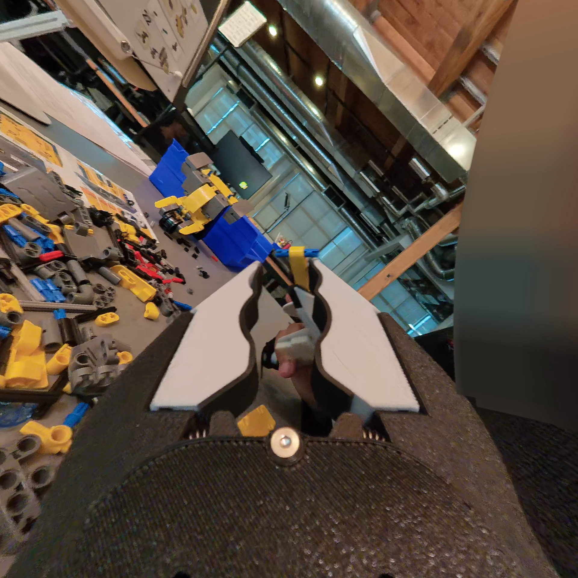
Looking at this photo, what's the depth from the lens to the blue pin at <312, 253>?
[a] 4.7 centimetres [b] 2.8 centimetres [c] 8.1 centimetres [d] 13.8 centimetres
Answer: [d]
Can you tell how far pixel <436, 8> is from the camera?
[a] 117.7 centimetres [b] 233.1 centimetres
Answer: [b]
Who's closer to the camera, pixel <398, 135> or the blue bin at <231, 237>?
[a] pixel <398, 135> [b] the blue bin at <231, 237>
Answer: [b]
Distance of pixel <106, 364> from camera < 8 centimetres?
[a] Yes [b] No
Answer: [b]
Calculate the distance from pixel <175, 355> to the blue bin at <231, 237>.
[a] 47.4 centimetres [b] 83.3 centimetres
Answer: [a]
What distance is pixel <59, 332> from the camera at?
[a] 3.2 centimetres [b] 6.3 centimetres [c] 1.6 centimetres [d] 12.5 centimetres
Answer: [d]
